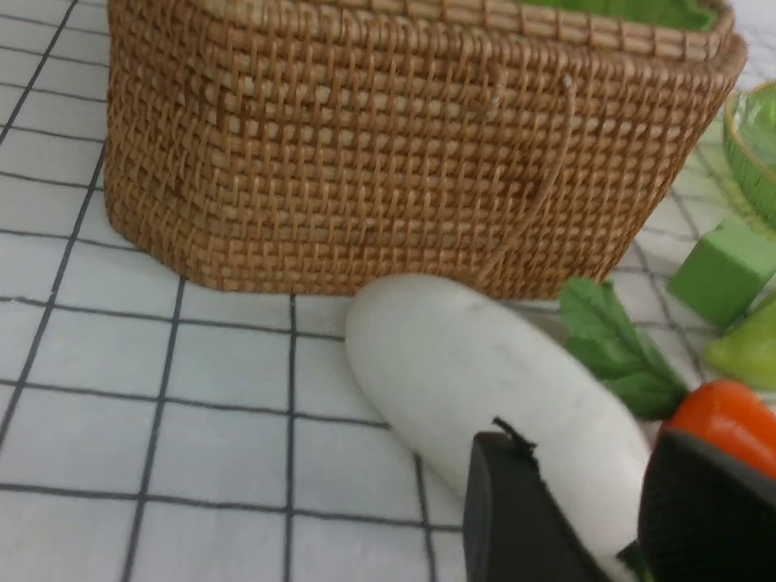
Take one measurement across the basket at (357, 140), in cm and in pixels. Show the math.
True span ≈ 24.7 cm
Opposite edges: (108, 143), (689, 151)
Span in pixels = √((689 - 108)² + (151 - 143)²) = 581 px
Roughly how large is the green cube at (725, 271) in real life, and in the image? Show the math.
True span ≈ 4.9 cm
Opposite edges: (694, 311), (755, 233)
Span in pixels = √((755 - 694)² + (311 - 233)²) = 99 px
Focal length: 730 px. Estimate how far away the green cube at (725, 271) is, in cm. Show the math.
Depth = focal length × true span / span in pixels = 730 × 4.9 / 99 = 36.1 cm
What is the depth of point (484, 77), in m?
0.265
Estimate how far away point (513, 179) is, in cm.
30.1
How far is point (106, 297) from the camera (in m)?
0.301
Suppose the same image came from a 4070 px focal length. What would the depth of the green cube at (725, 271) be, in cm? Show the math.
Depth = focal length × true span / span in pixels = 4070 × 4.9 / 99 = 201.4 cm
